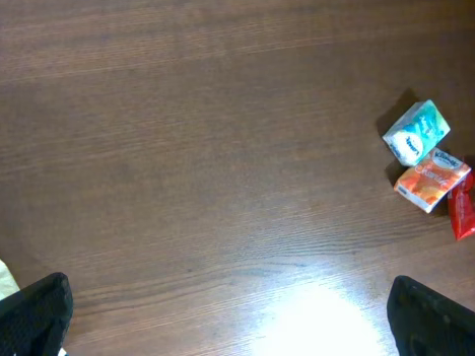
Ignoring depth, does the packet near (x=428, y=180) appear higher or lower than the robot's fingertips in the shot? Higher.
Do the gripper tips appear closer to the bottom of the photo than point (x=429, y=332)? No.
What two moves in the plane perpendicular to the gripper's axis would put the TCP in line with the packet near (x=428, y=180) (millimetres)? 252 mm right; 110 mm down.
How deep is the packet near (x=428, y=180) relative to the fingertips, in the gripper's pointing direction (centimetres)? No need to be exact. Approx. 30 cm.
